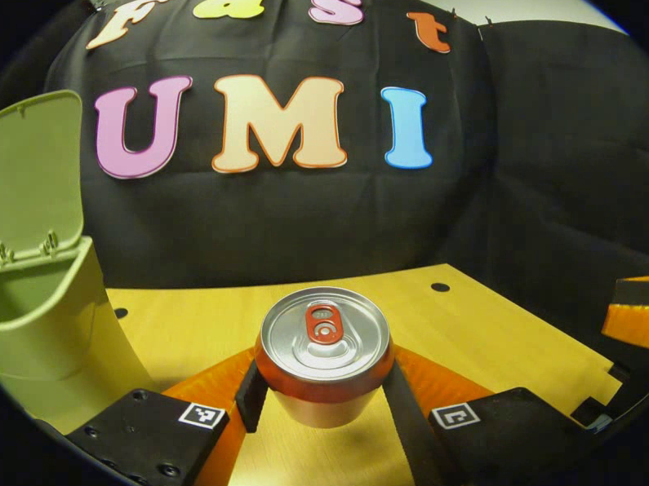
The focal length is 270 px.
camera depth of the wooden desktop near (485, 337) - 41.8 centimeters
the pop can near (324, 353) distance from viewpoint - 10.6 centimeters
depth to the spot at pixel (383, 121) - 62.8 centimeters
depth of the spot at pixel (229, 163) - 57.4 centimeters
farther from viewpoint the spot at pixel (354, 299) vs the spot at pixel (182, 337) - the spot at pixel (182, 337)
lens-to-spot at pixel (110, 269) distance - 57.1 centimeters
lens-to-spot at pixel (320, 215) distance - 67.6 centimeters
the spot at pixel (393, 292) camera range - 62.4 centimeters
